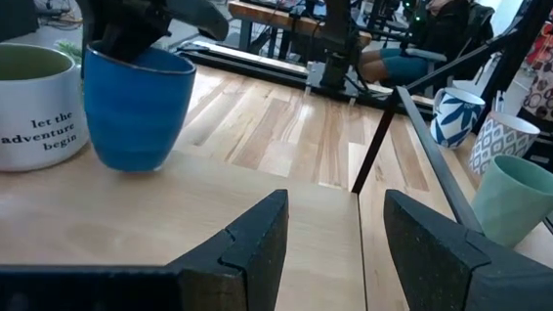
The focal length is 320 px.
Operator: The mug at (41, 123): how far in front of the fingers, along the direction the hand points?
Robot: 16.2 centimeters
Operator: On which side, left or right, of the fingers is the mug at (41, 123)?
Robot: Left
